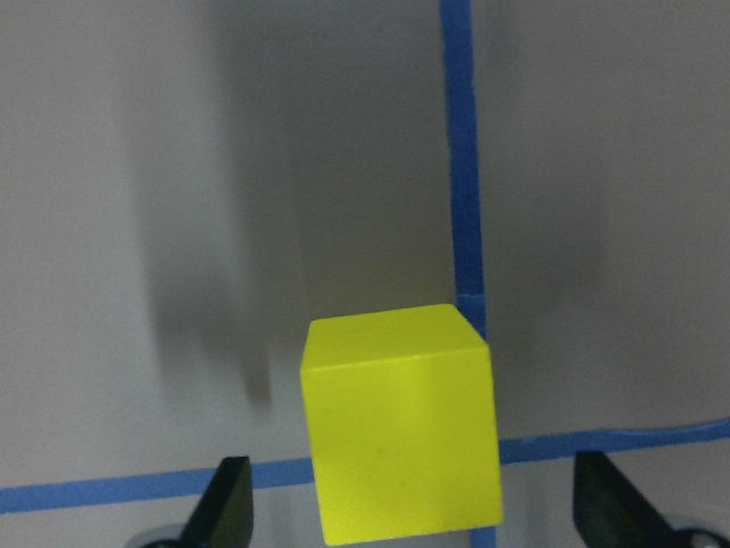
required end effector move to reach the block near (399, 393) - 0.4 cm to the left, 2.9 cm up and 1.9 cm back
